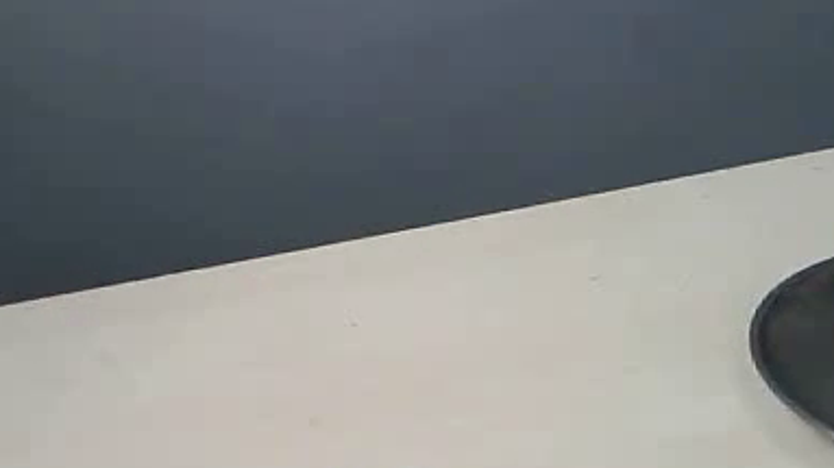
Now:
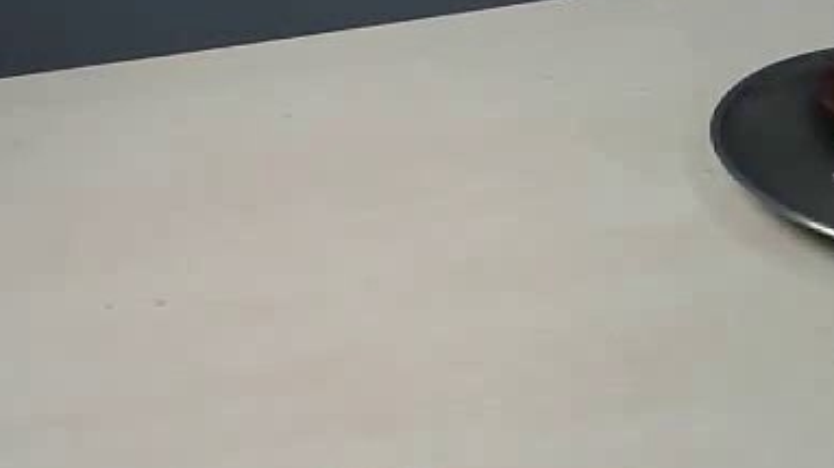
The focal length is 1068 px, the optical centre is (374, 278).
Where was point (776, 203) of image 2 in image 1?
[812, 418]
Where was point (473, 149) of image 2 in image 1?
[527, 357]
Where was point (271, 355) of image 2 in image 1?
out of view
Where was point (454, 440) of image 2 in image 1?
out of view
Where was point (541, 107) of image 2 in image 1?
[588, 312]
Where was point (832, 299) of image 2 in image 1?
out of view
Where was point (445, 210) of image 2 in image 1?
[504, 423]
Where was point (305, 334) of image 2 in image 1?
out of view
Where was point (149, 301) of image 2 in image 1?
out of view
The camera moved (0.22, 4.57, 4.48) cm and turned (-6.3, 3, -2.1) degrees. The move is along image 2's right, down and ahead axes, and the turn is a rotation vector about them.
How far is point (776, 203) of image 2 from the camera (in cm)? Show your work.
Same point in image 1: (812, 418)
Lens distortion: small
Corrected for the turn = (812, 418) rotated by (6.3, -3, 2.1) degrees = (741, 313)
Parallax in y = 313 − 203 = 110 px
Pixels from centre = 313 − 278 = 35 px
Depth = (focal length × move down − pixels from centre × move ahead) ÷ parallax = (1068 × 4.57 − 35 × 4.48) ÷ 110 = (4880.76 − 156.8) ÷ 110 = 4723.96 ÷ 110 = 42.9 cm
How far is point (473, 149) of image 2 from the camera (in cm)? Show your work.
Same point in image 1: (527, 357)
Lens distortion: small
Corrected for the turn = (527, 357) rotated by (6.3, -3, 2.1) degrees = (469, 244)
Parallax in y = 244 − 149 = 95 px
Pixels from centre = 244 − 278 = -34 px
Depth = (focal length × move down − pixels from centre × move ahead) ÷ parallax = (1068 × 4.57 − (-34) × 4.48) ÷ 95 = (4880.76 − (-152.32)) ÷ 95 = 5033.08 ÷ 95 = 53.0 cm
